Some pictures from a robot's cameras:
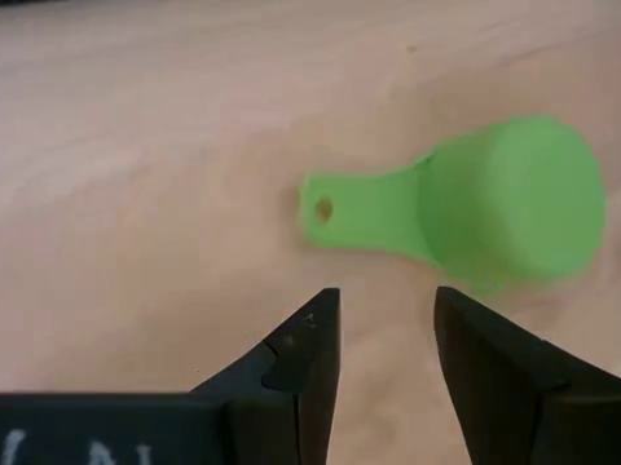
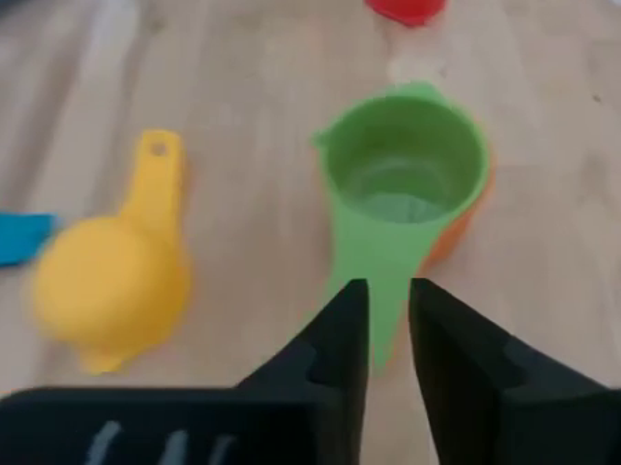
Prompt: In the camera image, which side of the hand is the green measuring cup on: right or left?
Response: right

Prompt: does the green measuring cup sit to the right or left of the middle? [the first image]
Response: right

